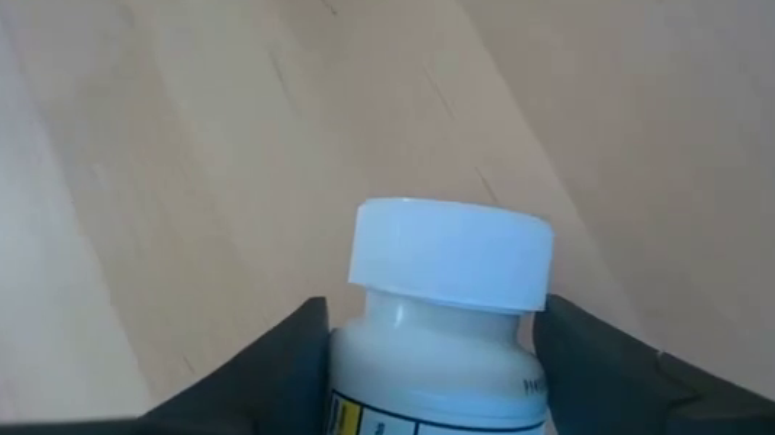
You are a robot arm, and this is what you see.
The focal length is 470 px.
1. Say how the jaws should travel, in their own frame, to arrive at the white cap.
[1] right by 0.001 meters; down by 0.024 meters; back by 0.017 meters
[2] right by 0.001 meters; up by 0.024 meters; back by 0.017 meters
2
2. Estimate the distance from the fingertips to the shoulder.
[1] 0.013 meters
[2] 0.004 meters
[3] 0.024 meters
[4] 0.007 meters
3
